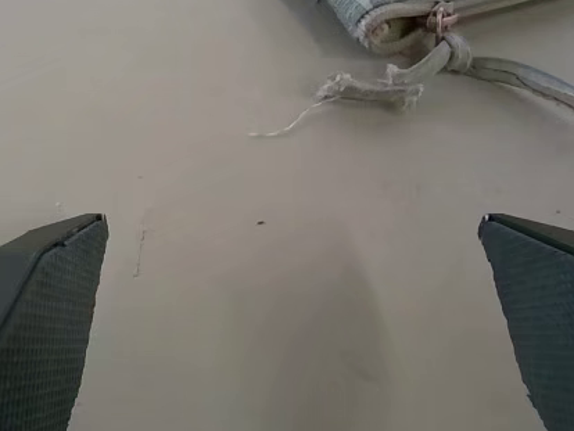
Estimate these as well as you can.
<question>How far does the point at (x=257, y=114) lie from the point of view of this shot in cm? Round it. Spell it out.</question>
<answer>fourteen centimetres</answer>
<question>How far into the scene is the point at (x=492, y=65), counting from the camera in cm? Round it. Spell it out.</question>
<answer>sixteen centimetres</answer>
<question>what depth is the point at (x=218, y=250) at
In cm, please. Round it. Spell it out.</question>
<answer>twelve centimetres</answer>
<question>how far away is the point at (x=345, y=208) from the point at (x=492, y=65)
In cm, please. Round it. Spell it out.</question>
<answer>seven centimetres</answer>
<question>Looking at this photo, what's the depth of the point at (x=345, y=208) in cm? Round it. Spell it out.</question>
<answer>fourteen centimetres</answer>
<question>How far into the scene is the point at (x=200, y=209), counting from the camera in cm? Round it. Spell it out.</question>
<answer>thirteen centimetres</answer>
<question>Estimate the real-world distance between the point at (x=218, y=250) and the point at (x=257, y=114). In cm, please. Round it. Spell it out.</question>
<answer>four centimetres</answer>
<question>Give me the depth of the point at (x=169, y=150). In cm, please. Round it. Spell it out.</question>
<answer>thirteen centimetres</answer>
